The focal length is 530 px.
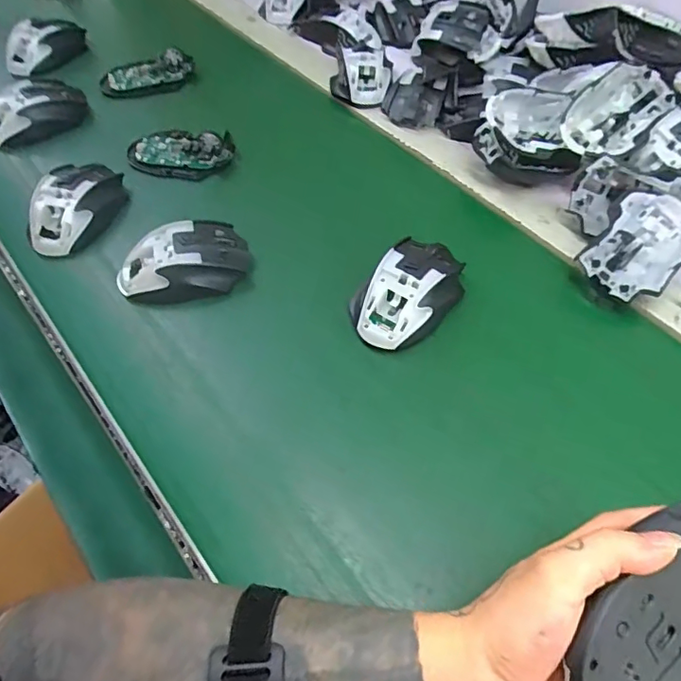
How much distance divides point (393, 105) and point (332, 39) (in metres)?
0.18

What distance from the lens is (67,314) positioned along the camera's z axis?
0.49m

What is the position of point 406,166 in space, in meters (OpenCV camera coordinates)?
(0.071, -0.187, 0.573)

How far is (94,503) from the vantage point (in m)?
0.37

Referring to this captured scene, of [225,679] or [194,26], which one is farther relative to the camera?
[194,26]

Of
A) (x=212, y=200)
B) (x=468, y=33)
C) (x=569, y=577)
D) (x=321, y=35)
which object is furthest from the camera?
(x=321, y=35)

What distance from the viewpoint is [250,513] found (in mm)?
377

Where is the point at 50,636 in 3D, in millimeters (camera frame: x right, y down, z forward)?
(-138, 141, 254)

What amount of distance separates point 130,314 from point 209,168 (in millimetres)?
192

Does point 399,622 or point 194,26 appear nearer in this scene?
point 399,622

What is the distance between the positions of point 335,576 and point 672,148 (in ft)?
1.54

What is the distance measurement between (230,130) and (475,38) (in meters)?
0.30

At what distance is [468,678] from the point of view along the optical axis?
0.24 m

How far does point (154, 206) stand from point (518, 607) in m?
0.48

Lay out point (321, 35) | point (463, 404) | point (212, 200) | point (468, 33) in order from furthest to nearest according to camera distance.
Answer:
point (321, 35)
point (468, 33)
point (212, 200)
point (463, 404)

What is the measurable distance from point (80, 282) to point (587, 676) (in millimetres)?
489

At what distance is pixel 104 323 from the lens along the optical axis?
47.4cm

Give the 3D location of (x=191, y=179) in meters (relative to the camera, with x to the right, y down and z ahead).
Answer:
(-0.159, -0.172, 0.566)

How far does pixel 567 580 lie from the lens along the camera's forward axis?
0.23 m

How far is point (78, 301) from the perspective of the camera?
0.49 metres

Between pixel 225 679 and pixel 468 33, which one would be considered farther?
pixel 468 33

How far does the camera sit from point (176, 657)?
0.822 ft

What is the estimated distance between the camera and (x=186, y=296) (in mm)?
474
